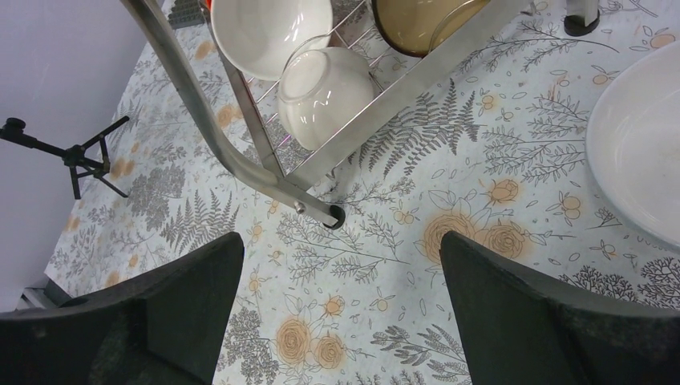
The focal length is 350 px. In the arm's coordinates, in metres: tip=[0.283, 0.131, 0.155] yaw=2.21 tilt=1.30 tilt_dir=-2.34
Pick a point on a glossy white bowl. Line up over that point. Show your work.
Glossy white bowl: at (324, 86)
Where the gripper would land: (445, 281)
Offset right in the image ≈ -0.055 m
Offset up in the image ≈ 0.148 m
Image right, in the arm's axes = (cos(yaw), sin(yaw)) = (cos(2.21), sin(2.21)) = (-0.597, 0.803)
Image up, in the arm's axes = (-sin(yaw), cos(yaw)) = (-0.803, -0.597)
Move = offset right · image right + offset up · image up = -0.055 · (-0.597, 0.803) + 0.148 · (-0.803, -0.597) = (-0.086, -0.133) m
Goal = tip + move = (0.283, 0.131) + (-0.086, -0.133) = (0.197, -0.002) m
Distance to move = √((-0.086)² + (-0.133)²) = 0.158 m
Lined up to begin with (within 0.02 m)? 0.158 ≥ 0.02, so no
